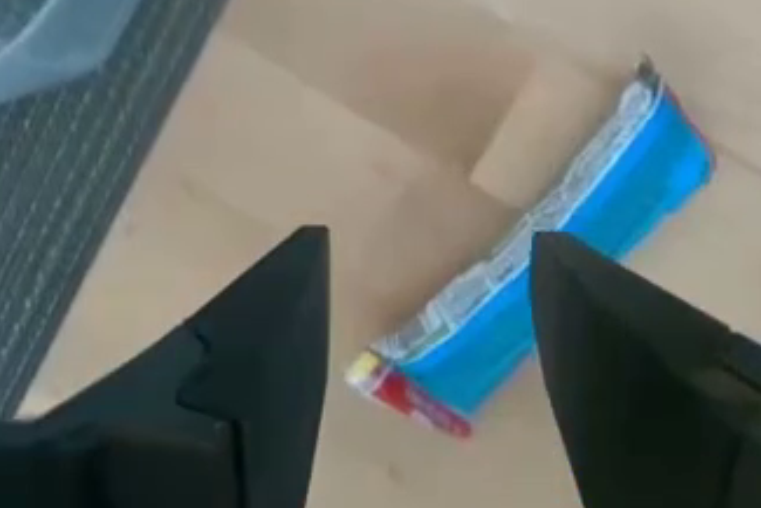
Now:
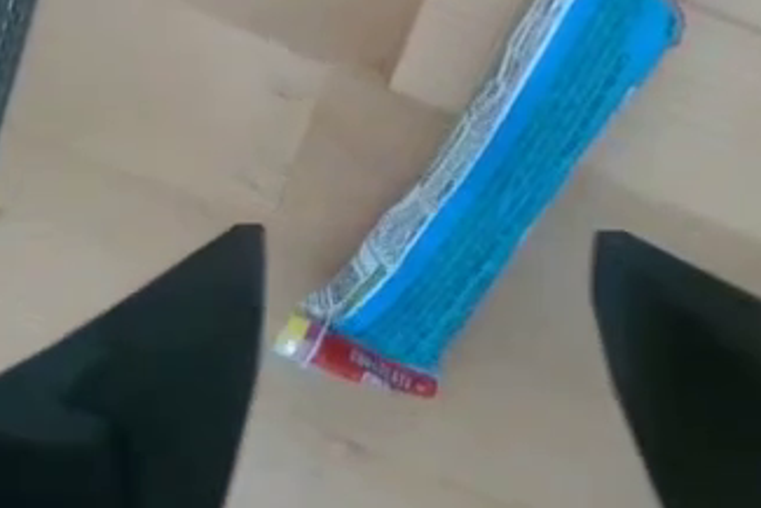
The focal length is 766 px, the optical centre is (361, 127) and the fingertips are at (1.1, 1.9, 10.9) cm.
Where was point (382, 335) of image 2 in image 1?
[436, 381]
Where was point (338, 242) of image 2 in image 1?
[408, 299]
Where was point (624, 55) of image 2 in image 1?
[665, 186]
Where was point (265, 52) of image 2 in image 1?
[373, 136]
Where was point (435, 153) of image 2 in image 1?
[499, 240]
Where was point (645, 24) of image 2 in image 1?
[685, 165]
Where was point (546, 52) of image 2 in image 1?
[607, 175]
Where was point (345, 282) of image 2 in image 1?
[412, 333]
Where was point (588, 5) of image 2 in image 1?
[644, 145]
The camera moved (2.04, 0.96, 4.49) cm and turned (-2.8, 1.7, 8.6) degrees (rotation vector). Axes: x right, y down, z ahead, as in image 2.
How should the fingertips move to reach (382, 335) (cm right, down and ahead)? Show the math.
Match in image 1: (436, 381)
Lens distortion: small
With the camera's turn undone = (436, 381) rotated by (2.8, -1.7, -8.6) degrees = (446, 327)
Shift in x = 446 - 382 = 64 px
Pixels from centre = 446 - 361 = 85 px
Depth = (focal length * move right - pixels from centre * move ahead) / shift = (766 * 2.04 - 85 * 4.49) / 64 = (1562.64 - 381.65) / 64 = 1180.99 / 64 = 18.5 cm
Right of the camera = (x - centre x) * depth / focal length = (382 - 361) * 18.5 / 766 = 0.5 cm
Down from the camera = (y - centre y) * depth / focal length = (335 - 127) * 18.5 / 766 = 5.0 cm
From the fingertips = (right, down, depth) - fingertips = (0.5, 5.0, 18.5) - (1.1, 1.9, 10.9) = (-0.6, 3.1, 7.6) cm
Is that point where the fingertips would close? no
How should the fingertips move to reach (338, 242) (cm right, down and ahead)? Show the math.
Match in image 1: (408, 299)
Lens distortion: small
With the camera's turn undone = (408, 299) rotated by (2.8, -1.7, -8.6) degrees = (407, 253)
Shift in x = 407 - 338 = 69 px
Pixels from centre = 407 - 361 = 46 px
Depth = (focal length * move right - pixels from centre * move ahead) / shift = (766 * 2.04 - 46 * 4.49) / 69 = (1562.64 - 206.54) / 69 = 1356.1 / 69 = 19.7 cm
Right of the camera = (x - centre x) * depth / focal length = (338 - 361) * 19.7 / 766 = -0.6 cm
Down from the camera = (y - centre y) * depth / focal length = (242 - 127) * 19.7 / 766 = 3.0 cm
From the fingertips = (right, down, depth) - fingertips = (-0.6, 3.0, 19.7) - (1.1, 1.9, 10.9) = (-1.7, 1.1, 8.8) cm
Is that point where the fingertips would close? no
